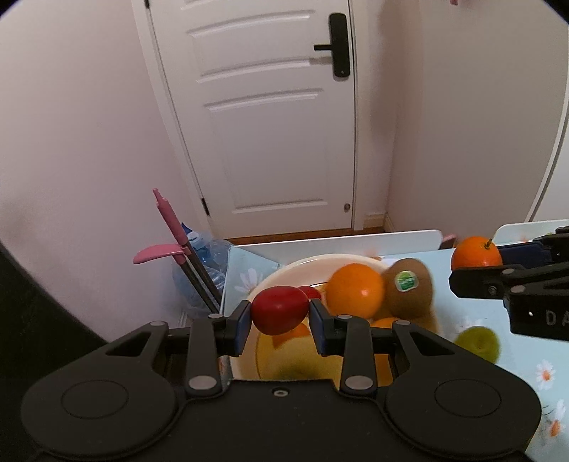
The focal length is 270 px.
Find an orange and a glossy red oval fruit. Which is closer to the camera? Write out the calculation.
Orange: at (356, 288), depth ≈ 24.1 cm
Glossy red oval fruit: at (279, 308), depth ≈ 14.1 cm
Depths: 14.1 < 24.1
Answer: glossy red oval fruit
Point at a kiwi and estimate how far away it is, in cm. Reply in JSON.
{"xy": [408, 299], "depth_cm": 21.4}
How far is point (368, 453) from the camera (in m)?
0.038
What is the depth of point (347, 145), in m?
1.105
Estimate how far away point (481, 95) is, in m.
0.422
